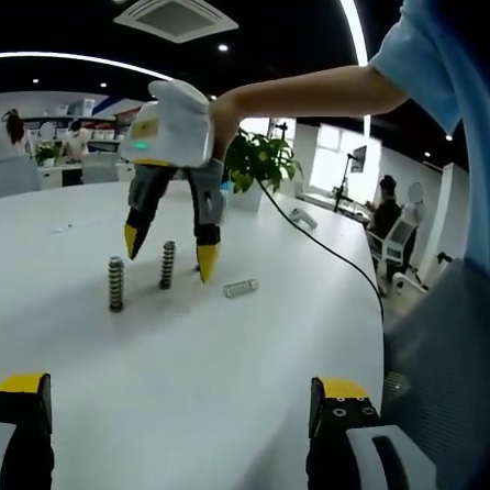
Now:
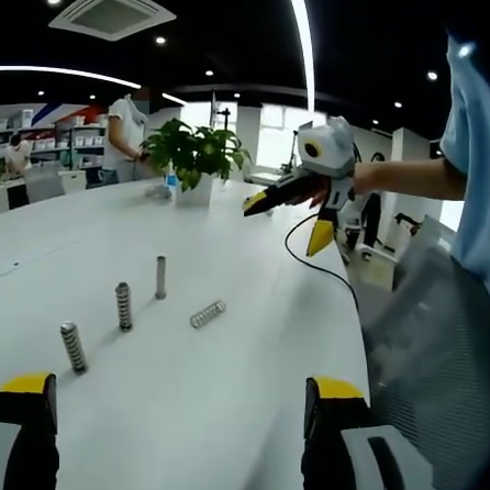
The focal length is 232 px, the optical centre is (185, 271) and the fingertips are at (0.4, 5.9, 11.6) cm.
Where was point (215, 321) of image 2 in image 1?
[247, 296]
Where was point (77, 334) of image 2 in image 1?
[122, 274]
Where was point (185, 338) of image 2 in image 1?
[217, 304]
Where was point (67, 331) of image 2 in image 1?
[116, 265]
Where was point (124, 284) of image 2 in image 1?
[172, 242]
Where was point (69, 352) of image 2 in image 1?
[111, 287]
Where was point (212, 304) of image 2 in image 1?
[247, 281]
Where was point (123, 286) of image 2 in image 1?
[171, 244]
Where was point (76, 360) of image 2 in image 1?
[114, 298]
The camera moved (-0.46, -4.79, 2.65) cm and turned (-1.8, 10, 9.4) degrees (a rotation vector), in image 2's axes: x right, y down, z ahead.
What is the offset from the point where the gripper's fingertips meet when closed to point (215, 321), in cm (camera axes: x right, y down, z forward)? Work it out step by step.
In image 1: (247, 296)
Lens distortion: small
With the camera's turn undone = (247, 296) rotated by (1.8, -10, -9.4) degrees = (208, 281)
Shift in y = 281 - 321 = -40 px
Pixels from centre = 281 - 271 = 10 px
Depth = (focal length × move down - pixels from centre × move ahead) / shift = (232 × (-4.79) - 10 × 2.65) / (-40) = (-1111.28 - 26.5) / (-40) = -1137.78 / (-40) = 28.4 cm
Right of the camera ≈ 3.8 cm
Down from the camera ≈ 6.3 cm
Offset = (right, down, depth) - fingertips = (3.8, 6.3, 28.4) - (0.4, 5.9, 11.6) = (3.4, 0.4, 16.8) cm
Would the fingertips close on that exact spot? no
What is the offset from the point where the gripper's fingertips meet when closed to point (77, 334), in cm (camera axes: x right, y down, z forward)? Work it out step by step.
In image 1: (122, 274)
Lens distortion: too large to triangulate
Depth ≈ 17.7 cm
Right of the camera ≈ -9.2 cm
Down from the camera ≈ 5.3 cm
Offset = (right, down, depth) - fingertips = (-9.2, 5.3, 17.7) - (0.4, 5.9, 11.6) = (-9.6, -0.6, 6.1) cm
Would the fingertips close on that exact spot? no
